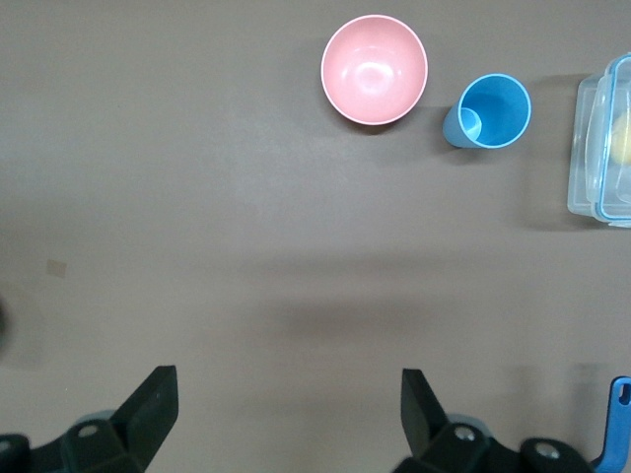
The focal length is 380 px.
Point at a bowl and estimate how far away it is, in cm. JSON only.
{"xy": [373, 73], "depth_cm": 52.4}
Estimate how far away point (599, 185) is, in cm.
47.3
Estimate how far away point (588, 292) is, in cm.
56.2
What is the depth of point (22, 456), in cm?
9.9
